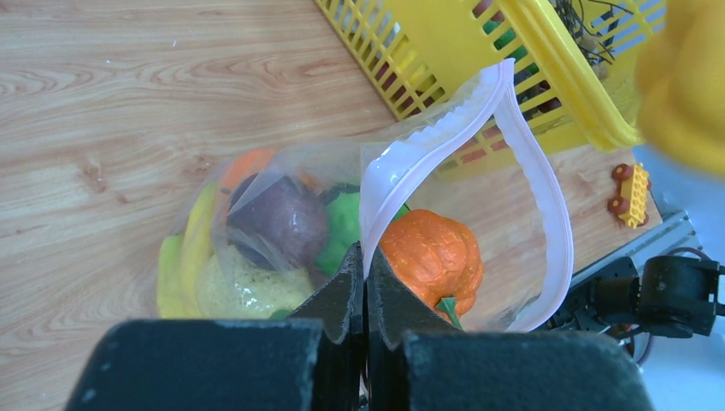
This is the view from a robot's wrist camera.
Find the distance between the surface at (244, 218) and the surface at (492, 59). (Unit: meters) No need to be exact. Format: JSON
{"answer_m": 0.23}
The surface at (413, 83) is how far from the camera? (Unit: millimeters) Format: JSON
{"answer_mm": 394}
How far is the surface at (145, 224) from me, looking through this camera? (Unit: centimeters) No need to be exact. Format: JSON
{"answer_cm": 34}
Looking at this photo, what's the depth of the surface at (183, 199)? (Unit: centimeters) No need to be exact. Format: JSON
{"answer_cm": 35}
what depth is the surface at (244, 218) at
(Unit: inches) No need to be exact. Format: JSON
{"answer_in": 9}
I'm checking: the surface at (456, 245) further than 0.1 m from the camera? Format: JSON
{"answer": true}
